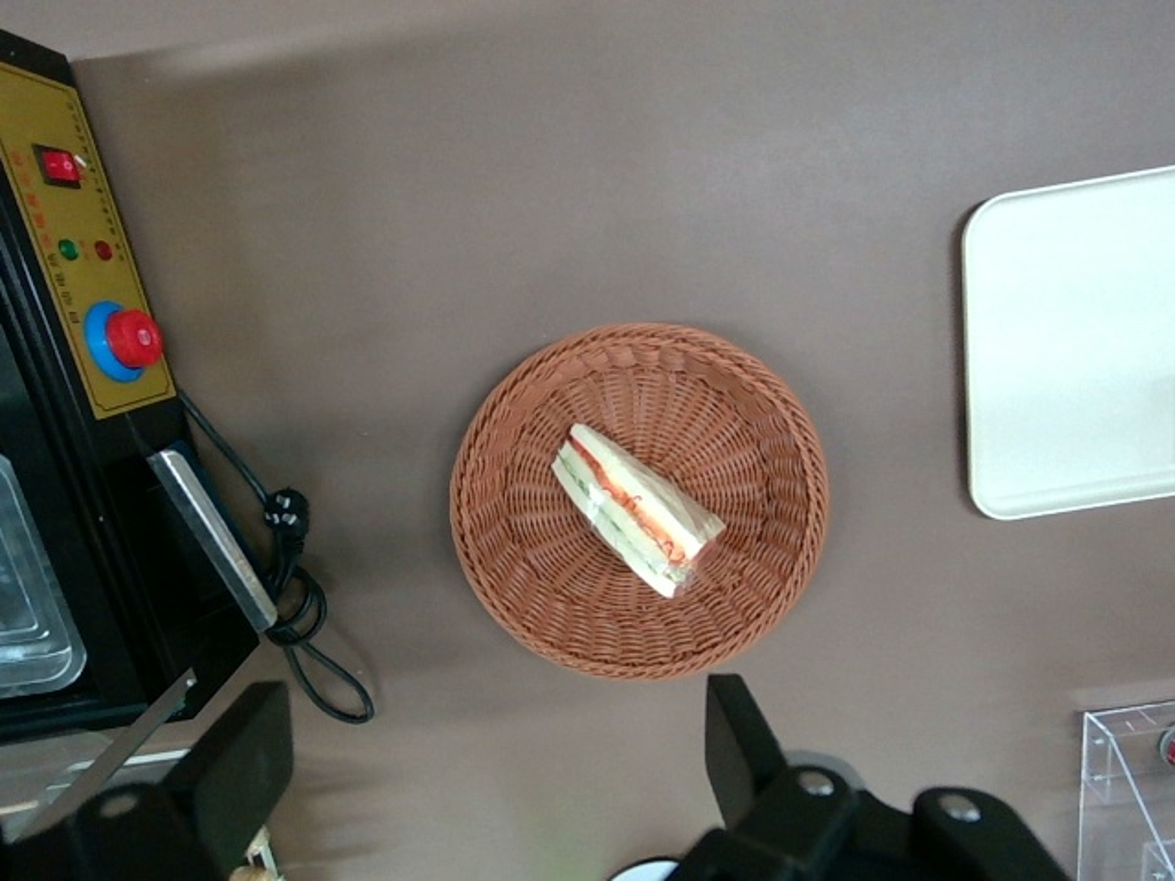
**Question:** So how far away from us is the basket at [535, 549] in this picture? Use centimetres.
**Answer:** 61.1 centimetres.

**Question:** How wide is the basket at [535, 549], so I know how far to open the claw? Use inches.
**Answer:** 11.6 inches.

